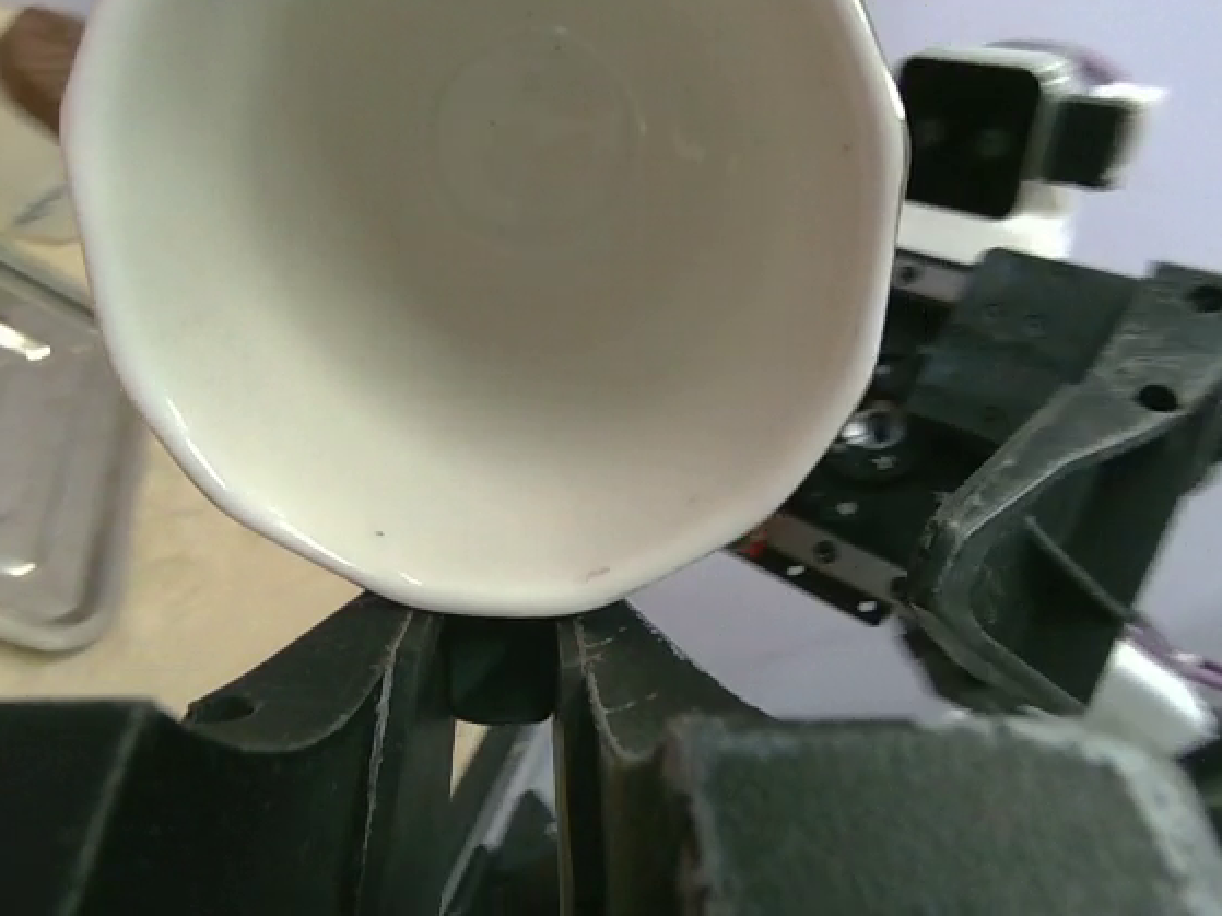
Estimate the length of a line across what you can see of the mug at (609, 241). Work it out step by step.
True size: about 8.3 cm
Endpoints: (84, 241), (895, 241)
Apparent size = 895 - 84 = 811 px
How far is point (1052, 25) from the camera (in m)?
0.60
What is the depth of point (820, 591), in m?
0.22
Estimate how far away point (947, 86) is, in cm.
23.0
